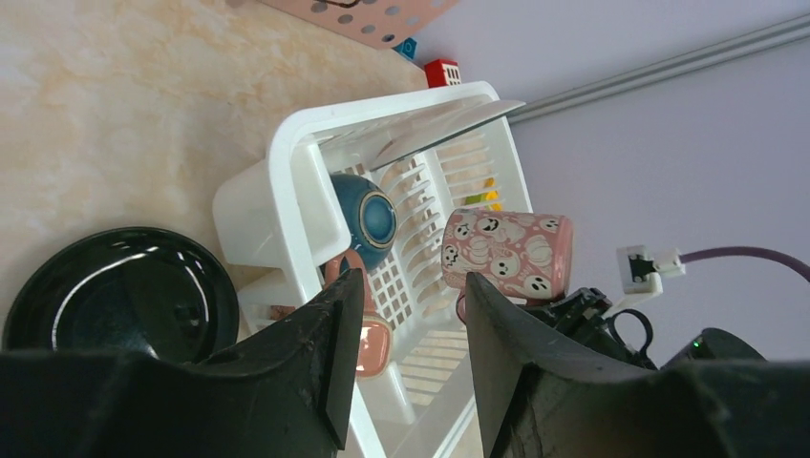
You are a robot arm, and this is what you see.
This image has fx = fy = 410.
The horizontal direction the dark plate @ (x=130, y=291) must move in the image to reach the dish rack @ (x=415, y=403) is right.
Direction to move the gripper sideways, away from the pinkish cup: left.
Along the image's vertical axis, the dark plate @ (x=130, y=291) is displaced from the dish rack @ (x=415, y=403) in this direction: up.
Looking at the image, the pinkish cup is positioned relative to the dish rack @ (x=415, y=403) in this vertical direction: up.
